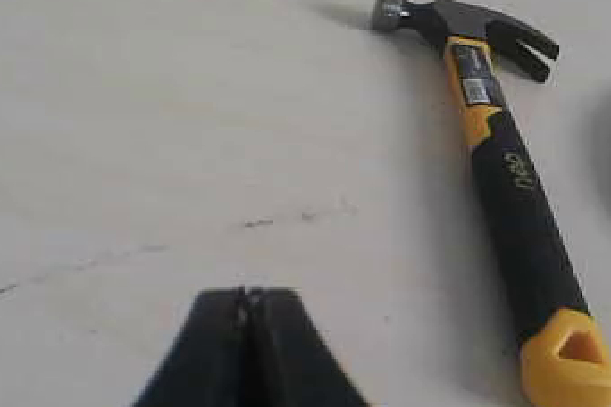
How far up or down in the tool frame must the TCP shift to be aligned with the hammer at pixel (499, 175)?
Go 94 millimetres down.
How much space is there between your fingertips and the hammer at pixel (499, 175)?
I estimate 308 millimetres.
